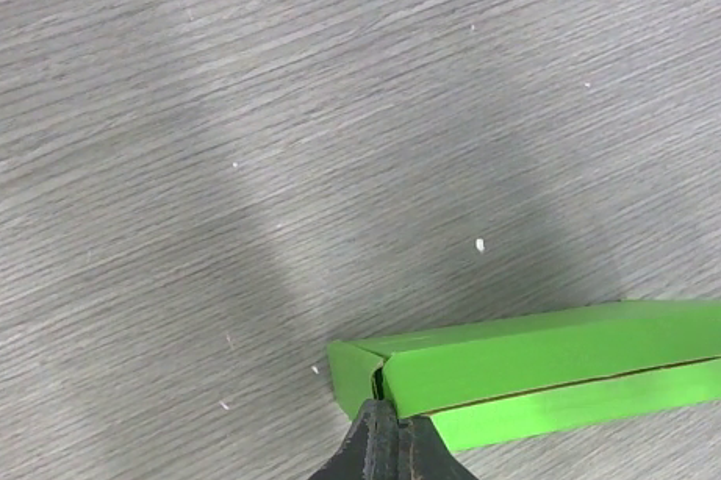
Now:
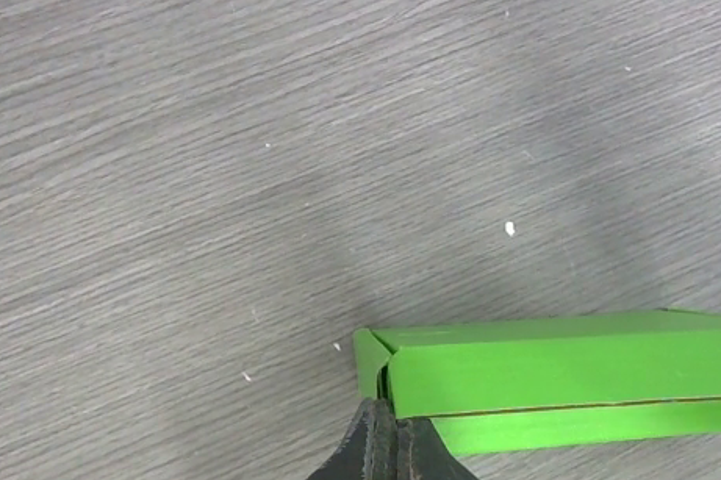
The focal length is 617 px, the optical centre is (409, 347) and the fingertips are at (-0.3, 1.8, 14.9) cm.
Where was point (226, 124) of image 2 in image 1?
[190, 142]
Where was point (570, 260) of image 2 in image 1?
[537, 273]
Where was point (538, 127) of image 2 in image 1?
[505, 143]
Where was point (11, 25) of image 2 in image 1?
out of view
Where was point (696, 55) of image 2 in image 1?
[649, 72]
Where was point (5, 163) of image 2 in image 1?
out of view
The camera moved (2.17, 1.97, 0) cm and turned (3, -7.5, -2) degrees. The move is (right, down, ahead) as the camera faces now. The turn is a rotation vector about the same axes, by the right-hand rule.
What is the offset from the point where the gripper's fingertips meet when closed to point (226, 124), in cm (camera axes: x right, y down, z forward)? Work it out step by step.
Match in image 1: (190, 142)
Lens distortion: small
With the camera's turn undone = (190, 142) rotated by (-3, 7.5, 2) degrees = (286, 178)
Parallax in x = 286 - 226 = 60 px
Pixels from centre = 286 - 409 = -123 px
Depth = (focal length * move right - pixels from centre * move ahead) / parallax = (617 * 2.17 - (-123) * 0) / 60 = (1338.89 - 0) / 60 = 1338.89 / 60 = 22.3 cm
Right of the camera = (x - centre x) * depth / focal length = (226 - 409) * 22.3 / 617 = -6.6 cm
Down from the camera = (y - centre y) * depth / focal length = (124 - 347) * 22.3 / 617 = -8.1 cm
Offset = (right, down, depth) - fingertips = (-6.6, -8.1, 22.3) - (-0.3, 1.8, 14.9) = (-6.3, -9.9, 7.4) cm
Between the fingers? no
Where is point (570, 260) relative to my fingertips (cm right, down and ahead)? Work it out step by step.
Match in image 1: (537, 273)
Lens distortion: small
With the camera's turn undone = (537, 273) rotated by (-3, 7.5, 2) degrees = (625, 310)
Parallax in x = 625 - 570 = 55 px
Pixels from centre = 625 - 409 = 216 px
Depth = (focal length * move right - pixels from centre * move ahead) / parallax = (617 * 2.17 - 216 * 0) / 55 = (1338.89 - 0) / 55 = 1338.89 / 55 = 24.3 cm
Right of the camera = (x - centre x) * depth / focal length = (570 - 409) * 24.3 / 617 = 6.3 cm
Down from the camera = (y - centre y) * depth / focal length = (260 - 347) * 24.3 / 617 = -3.4 cm
Offset = (right, down, depth) - fingertips = (6.3, -3.4, 24.3) - (-0.3, 1.8, 14.9) = (6.6, -5.2, 9.4) cm
Between the fingers? no
